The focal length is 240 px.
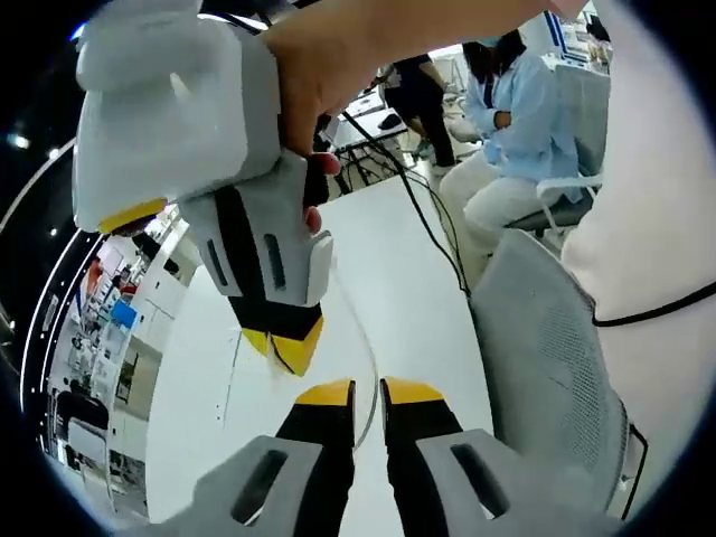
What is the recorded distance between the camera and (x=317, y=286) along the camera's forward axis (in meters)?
0.10

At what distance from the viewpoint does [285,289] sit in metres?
0.10

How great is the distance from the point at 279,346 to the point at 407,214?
533 mm

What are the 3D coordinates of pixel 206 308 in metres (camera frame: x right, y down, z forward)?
(-0.605, 0.147, 0.751)

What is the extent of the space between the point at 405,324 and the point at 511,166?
2.237ft

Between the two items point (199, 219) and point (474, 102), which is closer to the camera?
point (199, 219)

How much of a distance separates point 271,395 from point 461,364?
37.8 cm

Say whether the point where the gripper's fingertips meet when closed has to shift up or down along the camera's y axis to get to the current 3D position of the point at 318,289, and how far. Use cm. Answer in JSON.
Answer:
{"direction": "up", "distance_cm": 4.2}

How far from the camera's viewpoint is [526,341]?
245 mm

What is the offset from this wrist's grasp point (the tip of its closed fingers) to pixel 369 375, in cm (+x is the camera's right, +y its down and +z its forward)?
(1.0, 12.9, 25.2)

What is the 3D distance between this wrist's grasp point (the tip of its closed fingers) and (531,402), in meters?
0.26

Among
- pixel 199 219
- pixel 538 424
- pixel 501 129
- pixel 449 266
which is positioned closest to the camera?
pixel 199 219

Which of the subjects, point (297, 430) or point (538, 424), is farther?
point (538, 424)

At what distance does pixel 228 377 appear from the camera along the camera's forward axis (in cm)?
49.6

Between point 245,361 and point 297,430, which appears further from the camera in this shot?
point 245,361

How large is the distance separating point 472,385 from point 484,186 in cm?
79.7

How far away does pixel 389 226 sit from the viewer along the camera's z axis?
0.59 meters

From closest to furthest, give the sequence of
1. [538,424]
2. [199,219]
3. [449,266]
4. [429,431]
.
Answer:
[429,431] → [199,219] → [538,424] → [449,266]

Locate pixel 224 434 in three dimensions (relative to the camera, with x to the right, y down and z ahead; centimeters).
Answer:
(-33.6, 39.3, 38.8)

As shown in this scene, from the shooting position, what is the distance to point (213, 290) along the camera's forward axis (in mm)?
805

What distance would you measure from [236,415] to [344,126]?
3.417ft

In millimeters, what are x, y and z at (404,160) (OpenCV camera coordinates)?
(397, -1103, 2208)

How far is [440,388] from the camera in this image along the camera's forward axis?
1.036 feet

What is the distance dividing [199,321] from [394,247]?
0.75 meters

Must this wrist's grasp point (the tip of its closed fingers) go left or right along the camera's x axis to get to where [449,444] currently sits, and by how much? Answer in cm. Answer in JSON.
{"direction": "right", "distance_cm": 2.7}

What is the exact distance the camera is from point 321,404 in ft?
0.26

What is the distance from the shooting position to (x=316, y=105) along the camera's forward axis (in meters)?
0.08
